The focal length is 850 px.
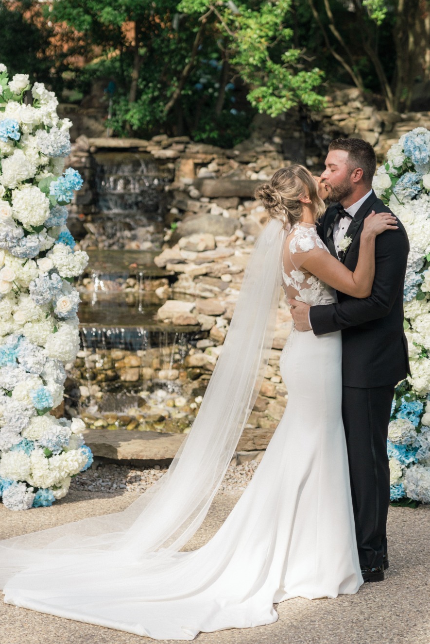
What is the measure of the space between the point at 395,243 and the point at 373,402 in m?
0.80

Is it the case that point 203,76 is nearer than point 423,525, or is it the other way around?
point 423,525

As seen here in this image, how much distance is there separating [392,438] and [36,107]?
124 inches

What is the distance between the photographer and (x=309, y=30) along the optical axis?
22246 mm

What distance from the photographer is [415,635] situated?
3746 mm

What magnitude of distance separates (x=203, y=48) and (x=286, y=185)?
50.6 ft

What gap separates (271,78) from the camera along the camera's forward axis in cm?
1639

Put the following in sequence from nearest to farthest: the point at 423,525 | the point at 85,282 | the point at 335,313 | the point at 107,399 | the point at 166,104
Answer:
the point at 335,313 < the point at 423,525 < the point at 107,399 < the point at 85,282 < the point at 166,104

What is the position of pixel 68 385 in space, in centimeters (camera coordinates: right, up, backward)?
(-165, -72, -972)

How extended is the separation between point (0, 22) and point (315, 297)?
16369 millimetres

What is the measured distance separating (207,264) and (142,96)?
6421 mm

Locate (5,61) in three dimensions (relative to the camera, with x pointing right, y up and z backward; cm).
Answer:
(-454, 566, -1860)

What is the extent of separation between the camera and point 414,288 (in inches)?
219

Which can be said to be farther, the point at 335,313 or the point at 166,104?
the point at 166,104

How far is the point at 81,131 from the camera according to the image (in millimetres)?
18639

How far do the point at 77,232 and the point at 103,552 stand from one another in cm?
1176

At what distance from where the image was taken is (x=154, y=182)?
17.0 meters

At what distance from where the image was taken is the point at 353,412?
13.9 ft

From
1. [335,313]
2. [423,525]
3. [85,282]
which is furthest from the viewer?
[85,282]

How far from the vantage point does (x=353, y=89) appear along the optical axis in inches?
768

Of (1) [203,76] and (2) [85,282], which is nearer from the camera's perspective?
(2) [85,282]

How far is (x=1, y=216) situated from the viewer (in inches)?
210

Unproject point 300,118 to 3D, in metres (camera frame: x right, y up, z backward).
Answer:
(1.97, 4.72, -19.65)
